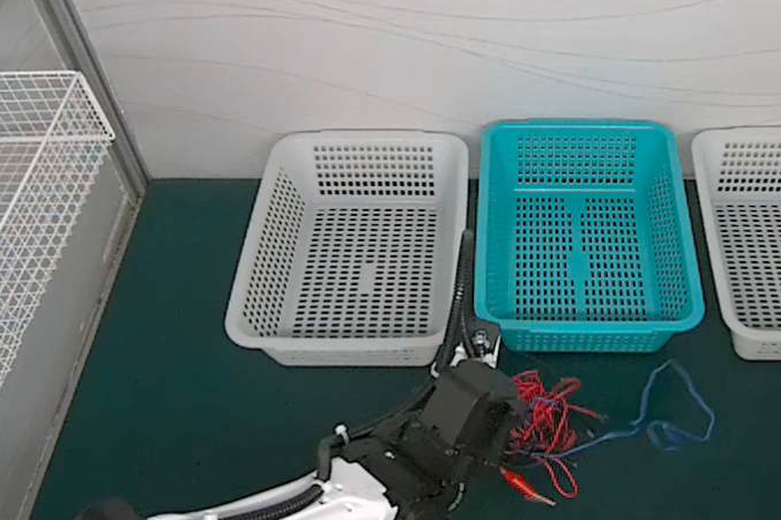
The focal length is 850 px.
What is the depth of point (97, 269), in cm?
117.3
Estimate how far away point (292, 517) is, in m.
0.54
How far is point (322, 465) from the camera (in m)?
0.59
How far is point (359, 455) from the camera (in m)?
0.64
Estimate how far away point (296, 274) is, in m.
1.12
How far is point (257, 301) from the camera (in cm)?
101.9
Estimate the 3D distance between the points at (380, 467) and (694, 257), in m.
0.52
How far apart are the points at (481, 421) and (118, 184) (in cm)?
82.4
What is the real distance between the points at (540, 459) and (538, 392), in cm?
8.5
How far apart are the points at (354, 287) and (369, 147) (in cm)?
20.1
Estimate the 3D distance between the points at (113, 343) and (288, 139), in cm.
34.3
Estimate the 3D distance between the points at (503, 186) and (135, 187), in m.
0.55
